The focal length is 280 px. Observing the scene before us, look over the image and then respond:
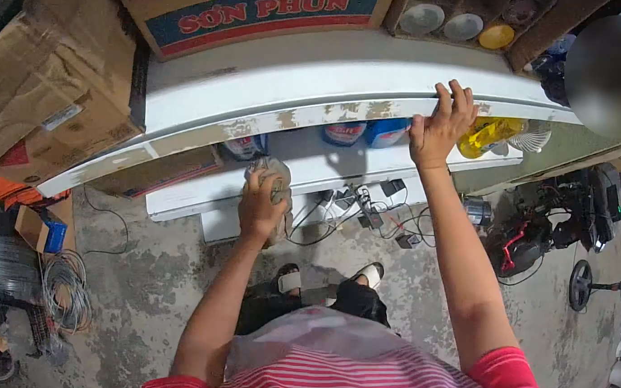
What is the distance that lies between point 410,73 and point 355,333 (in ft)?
1.127

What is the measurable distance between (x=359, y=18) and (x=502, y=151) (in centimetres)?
72.1

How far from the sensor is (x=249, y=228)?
17.64 inches

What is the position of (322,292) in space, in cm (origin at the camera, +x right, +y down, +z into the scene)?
(5.5, 45.3, 121.9)

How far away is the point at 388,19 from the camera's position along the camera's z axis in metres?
0.291

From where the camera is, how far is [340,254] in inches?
49.73

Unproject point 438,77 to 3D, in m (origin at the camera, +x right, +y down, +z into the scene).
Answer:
(0.164, -0.158, 0.314)

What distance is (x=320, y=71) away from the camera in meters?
0.297

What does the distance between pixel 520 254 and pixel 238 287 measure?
1.195 meters

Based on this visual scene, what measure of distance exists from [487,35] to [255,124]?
1.216ft

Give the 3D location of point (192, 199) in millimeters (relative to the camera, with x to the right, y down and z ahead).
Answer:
(-287, 8, 630)

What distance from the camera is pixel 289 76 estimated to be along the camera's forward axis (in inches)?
11.40

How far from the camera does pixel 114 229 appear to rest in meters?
1.144

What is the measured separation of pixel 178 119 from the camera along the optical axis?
10.61 inches

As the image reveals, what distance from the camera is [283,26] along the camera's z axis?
0.275 meters

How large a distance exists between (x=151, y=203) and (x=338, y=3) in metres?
0.606

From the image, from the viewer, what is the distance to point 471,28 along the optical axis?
0.969 feet

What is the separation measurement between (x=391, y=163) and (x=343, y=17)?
0.449 metres
